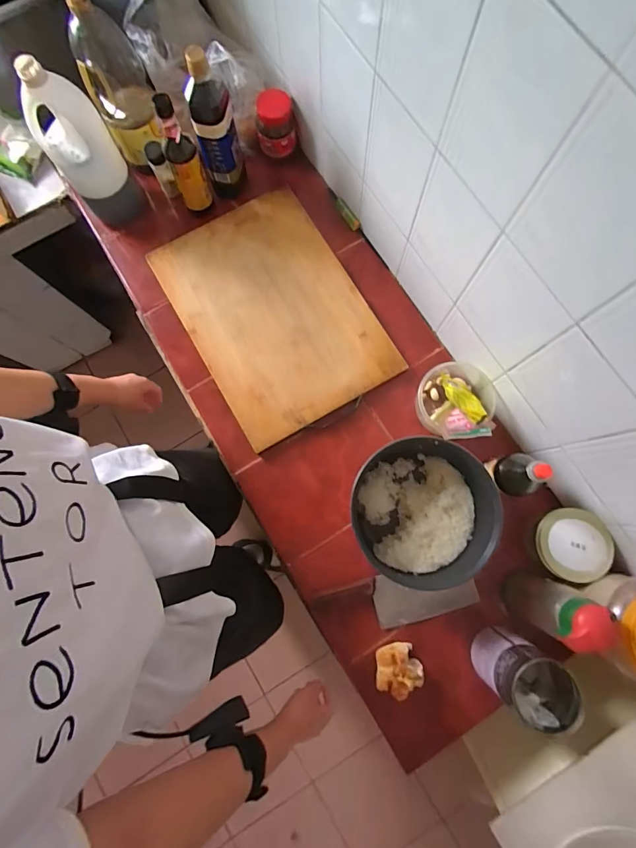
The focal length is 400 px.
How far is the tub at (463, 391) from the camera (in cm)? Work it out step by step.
Endpoints: (415, 400), (496, 400)
True span: about 15.0 cm
Apparent span = 496 - 415 = 81 px
Depth = focal length * true span / apparent span = 400 * 15.0 / 81 = 74.1 cm
